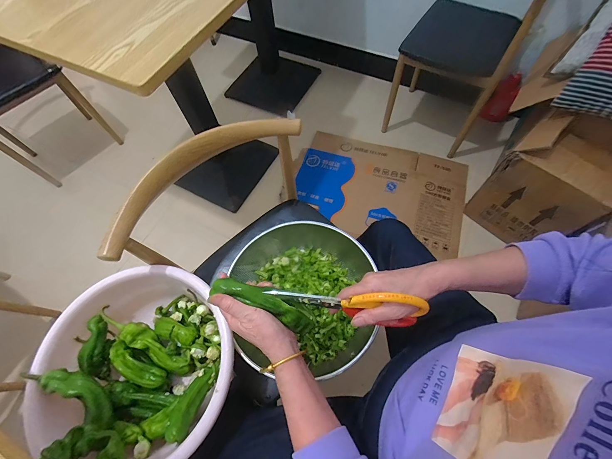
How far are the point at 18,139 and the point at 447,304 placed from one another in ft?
6.336

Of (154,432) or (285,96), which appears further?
(285,96)

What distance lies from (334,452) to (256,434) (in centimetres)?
24.9

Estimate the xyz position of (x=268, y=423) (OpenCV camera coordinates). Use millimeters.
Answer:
(-67, 349, 497)

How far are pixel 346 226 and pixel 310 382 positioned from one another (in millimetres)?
829

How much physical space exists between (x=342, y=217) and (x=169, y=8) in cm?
84.0

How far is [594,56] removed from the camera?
25.89 inches

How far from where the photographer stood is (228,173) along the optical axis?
1.113 meters

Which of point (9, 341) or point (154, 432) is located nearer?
point (154, 432)

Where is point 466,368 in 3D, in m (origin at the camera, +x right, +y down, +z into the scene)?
(0.181, 0.157, 0.310)

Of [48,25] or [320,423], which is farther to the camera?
[48,25]

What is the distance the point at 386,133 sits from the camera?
137.9cm

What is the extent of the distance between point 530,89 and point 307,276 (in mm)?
917

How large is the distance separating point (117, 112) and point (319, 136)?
109.3 cm

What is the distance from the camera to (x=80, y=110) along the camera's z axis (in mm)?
1381

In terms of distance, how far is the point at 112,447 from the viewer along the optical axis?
42.4 cm

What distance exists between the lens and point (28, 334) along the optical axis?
1166 mm

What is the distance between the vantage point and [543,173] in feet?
2.589

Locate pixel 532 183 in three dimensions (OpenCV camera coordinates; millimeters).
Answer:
(672, -136, 818)

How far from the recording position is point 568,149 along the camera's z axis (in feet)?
2.443

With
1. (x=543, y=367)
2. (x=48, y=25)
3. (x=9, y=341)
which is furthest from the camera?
(x=9, y=341)

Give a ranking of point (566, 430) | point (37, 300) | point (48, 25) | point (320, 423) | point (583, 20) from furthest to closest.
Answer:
point (37, 300), point (583, 20), point (48, 25), point (320, 423), point (566, 430)

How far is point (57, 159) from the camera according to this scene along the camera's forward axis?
142.9 centimetres
